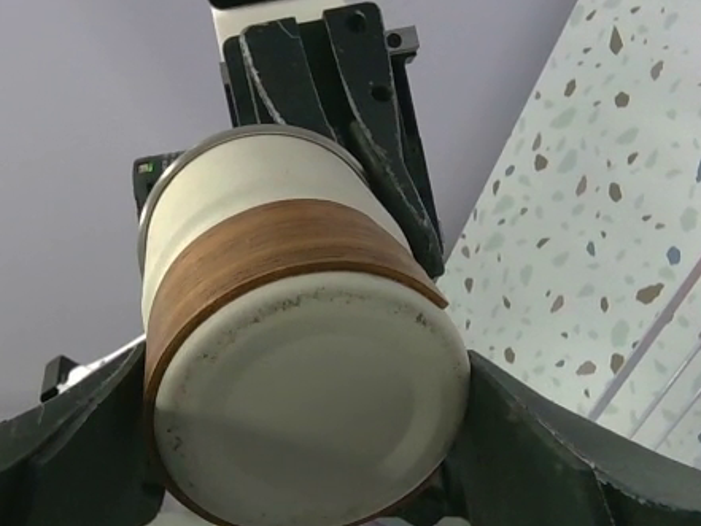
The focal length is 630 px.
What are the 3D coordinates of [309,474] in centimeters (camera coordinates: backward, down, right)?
(-12.1, 4.1, -0.8)

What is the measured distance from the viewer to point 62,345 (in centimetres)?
74.5

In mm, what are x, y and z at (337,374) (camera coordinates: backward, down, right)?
(-111, 20, -2)

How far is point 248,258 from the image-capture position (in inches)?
4.31

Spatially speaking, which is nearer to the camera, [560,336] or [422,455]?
[422,455]

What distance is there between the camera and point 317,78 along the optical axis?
0.741 feet

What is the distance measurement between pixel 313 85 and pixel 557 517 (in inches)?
6.81

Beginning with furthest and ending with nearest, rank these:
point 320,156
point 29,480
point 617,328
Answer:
point 617,328 > point 320,156 > point 29,480

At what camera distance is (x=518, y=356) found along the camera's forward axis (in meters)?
0.660

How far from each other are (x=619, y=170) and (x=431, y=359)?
548 mm

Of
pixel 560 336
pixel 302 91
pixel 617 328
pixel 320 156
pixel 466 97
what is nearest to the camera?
pixel 320 156

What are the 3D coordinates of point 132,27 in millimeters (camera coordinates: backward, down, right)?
(-602, -229, -212)

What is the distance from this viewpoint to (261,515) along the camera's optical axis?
0.404 ft

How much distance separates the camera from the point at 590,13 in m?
0.678

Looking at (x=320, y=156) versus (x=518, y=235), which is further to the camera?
(x=518, y=235)

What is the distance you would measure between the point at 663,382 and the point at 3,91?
2.130ft

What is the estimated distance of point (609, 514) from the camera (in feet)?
0.218

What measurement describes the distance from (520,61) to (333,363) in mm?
719

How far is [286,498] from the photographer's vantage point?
12.2cm

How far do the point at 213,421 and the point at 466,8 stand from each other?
683 mm

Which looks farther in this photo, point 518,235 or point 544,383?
point 518,235

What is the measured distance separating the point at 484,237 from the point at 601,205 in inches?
6.62

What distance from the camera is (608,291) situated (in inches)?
22.82
